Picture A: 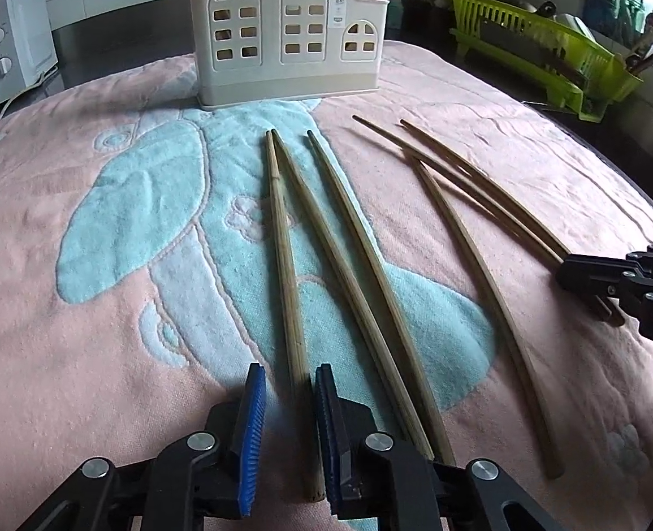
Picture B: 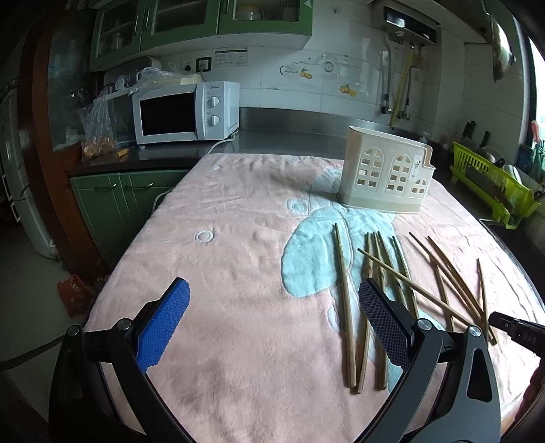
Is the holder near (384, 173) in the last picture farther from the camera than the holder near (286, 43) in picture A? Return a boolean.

True

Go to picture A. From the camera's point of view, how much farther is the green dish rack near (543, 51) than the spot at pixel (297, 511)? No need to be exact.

Around 0.42 metres

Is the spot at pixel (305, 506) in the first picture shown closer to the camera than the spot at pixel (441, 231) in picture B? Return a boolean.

True

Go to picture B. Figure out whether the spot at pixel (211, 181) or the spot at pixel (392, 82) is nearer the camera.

The spot at pixel (211, 181)

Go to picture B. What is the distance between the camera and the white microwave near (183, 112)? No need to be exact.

Around 0.70 metres

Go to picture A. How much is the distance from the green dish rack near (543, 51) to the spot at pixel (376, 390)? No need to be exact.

Around 0.77 metres

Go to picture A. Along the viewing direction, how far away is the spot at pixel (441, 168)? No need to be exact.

Around 0.24 metres

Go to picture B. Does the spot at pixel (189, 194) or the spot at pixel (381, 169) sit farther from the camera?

The spot at pixel (189, 194)

